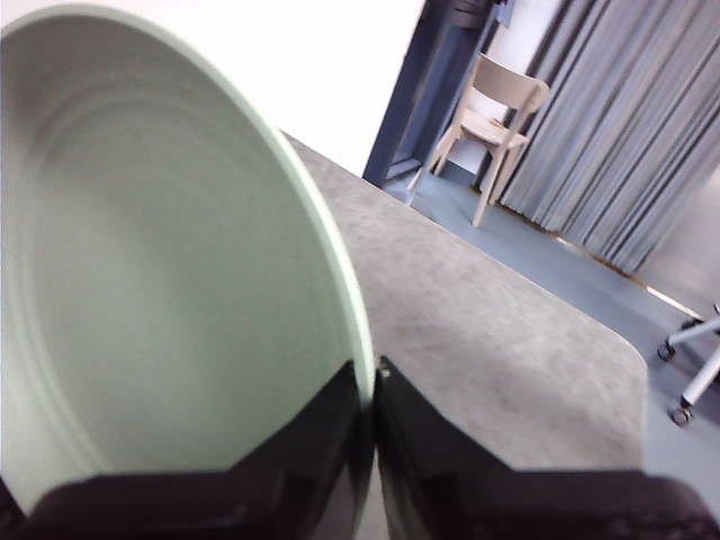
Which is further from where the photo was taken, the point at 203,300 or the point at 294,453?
the point at 203,300

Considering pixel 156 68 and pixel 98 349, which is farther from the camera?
pixel 98 349

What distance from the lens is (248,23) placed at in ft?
2.756

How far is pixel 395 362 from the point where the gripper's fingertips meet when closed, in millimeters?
417

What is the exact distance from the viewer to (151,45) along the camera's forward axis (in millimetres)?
131

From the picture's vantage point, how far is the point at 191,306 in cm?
16.3

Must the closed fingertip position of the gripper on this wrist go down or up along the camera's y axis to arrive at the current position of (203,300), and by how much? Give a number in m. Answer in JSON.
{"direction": "up", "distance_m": 0.020}

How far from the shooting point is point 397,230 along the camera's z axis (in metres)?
0.787

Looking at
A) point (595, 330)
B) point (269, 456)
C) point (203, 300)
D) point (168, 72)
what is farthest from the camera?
point (595, 330)

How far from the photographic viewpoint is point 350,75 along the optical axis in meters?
1.232

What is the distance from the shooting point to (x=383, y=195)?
2.852 ft

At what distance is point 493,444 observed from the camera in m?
0.490

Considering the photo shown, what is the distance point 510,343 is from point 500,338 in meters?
0.014

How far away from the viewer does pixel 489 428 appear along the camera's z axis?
0.508 meters

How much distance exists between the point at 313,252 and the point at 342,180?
2.447 feet

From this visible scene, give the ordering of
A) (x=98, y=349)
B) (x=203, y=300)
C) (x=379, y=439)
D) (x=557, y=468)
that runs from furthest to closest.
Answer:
(x=557, y=468)
(x=98, y=349)
(x=203, y=300)
(x=379, y=439)

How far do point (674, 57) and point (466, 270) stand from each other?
8.953ft

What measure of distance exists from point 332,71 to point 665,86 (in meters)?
2.449

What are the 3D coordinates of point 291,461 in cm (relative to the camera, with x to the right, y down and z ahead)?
(-1.2, 3.0, 8.2)

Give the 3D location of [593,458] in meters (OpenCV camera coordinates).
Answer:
(0.231, 0.193, 0.527)

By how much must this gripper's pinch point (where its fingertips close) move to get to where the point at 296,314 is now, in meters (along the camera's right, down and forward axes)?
(-0.021, -0.017, 0.019)

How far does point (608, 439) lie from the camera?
0.561 metres

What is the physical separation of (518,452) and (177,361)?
41.1cm

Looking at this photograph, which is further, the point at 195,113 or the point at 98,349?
the point at 98,349

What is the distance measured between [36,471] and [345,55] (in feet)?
3.716

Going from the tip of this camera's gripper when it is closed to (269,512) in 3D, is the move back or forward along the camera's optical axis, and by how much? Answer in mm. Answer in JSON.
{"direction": "back", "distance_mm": 71}

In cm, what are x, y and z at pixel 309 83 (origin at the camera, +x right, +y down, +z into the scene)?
(-12.5, -39.9, 109.1)
